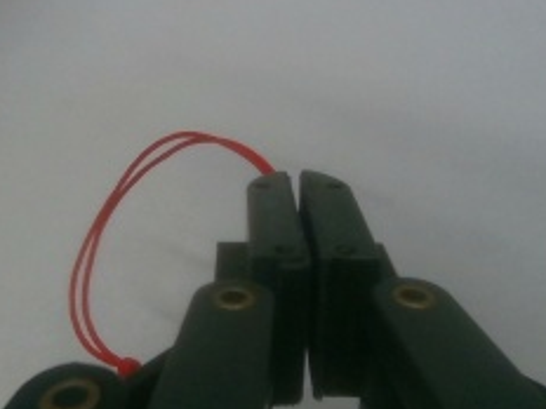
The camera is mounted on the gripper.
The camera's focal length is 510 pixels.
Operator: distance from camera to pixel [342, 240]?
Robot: 8.1 cm
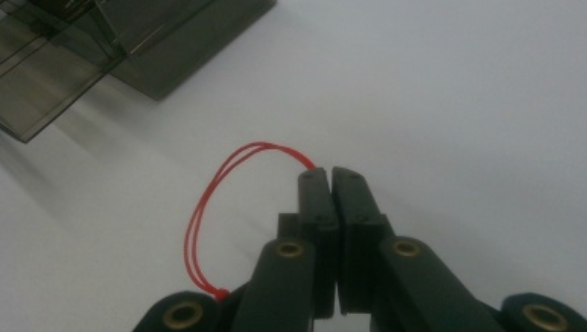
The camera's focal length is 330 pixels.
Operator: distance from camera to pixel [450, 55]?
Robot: 21.6 cm
